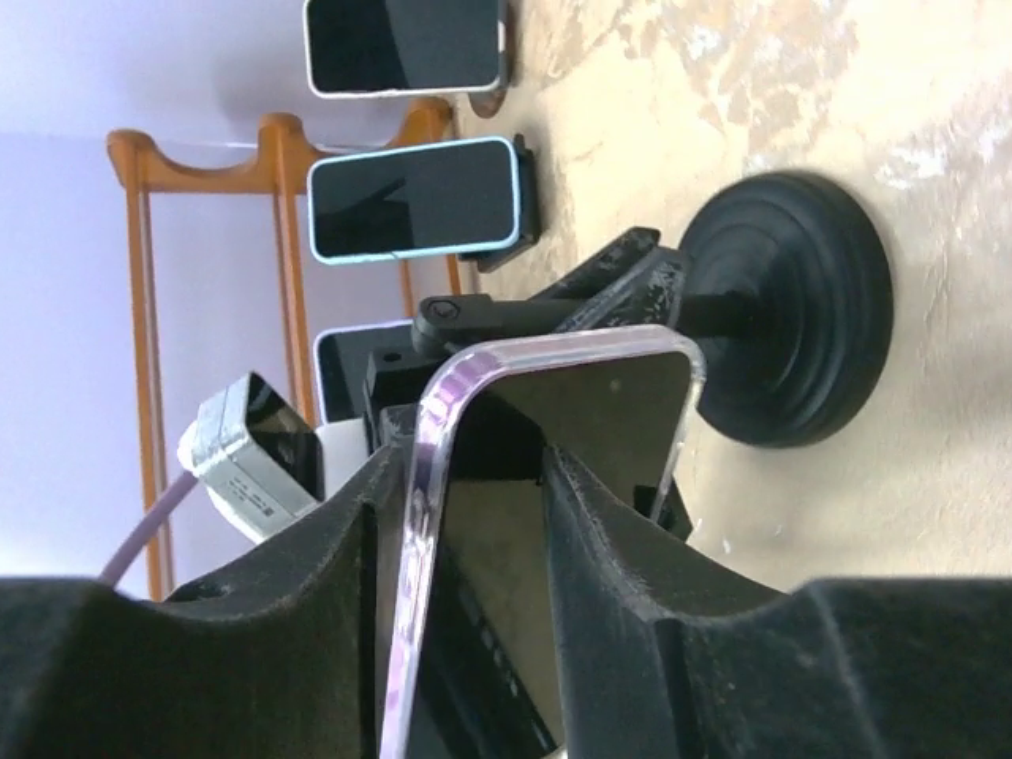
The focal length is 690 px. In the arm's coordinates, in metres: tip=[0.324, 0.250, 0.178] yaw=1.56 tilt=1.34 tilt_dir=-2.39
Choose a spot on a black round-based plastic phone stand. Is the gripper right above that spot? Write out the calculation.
Black round-based plastic phone stand: pixel (781, 244)
Going straight down, the gripper lands at: (498, 458)
Gap right in the picture ≈ -0.071 m, after correcting for the viewing angle (in raw pixels, the point is right of the landing spot)
Gap up in the picture ≈ 0.057 m
Picture right, in the arm's axes = (cos(yaw), sin(yaw)) = (cos(1.56), sin(1.56)) = (0.011, 1.000)
Picture up, in the arm's axes = (-sin(yaw), cos(yaw)) = (-1.000, 0.011)
Move = gap right × picture right + gap up × picture up = -0.071 × (0.011, 1.000) + 0.057 × (-1.000, 0.011) = (-0.058, -0.070) m
New position = tip + move = (0.324, 0.250) + (-0.058, -0.070) = (0.266, 0.180) m
Distance to move = √((-0.058)² + (-0.070)²) = 0.091 m
Lined up (within 0.02 m)? 0.091 ≥ 0.02, so no
